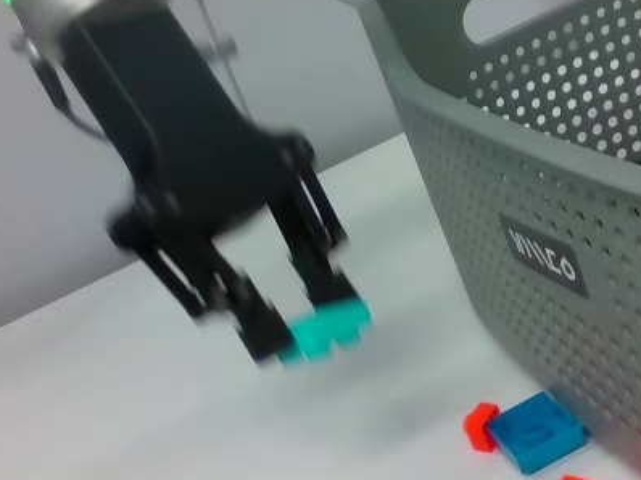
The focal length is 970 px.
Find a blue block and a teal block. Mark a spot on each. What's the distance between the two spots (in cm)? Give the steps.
Blue block: at (538, 429), depth ≈ 41.9 cm
Teal block: at (329, 331), depth ≈ 40.9 cm
Difference in the image plane ≈ 9.9 cm
Depth difference = 41.9 - 40.9 = 1.0 cm
Straight-line distance = √(difference in the image plane² + depth difference²) = √(9.9² + 1.0²) = 10.0 cm
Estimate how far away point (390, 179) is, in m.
0.764
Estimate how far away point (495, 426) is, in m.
0.432
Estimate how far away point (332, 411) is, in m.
0.514
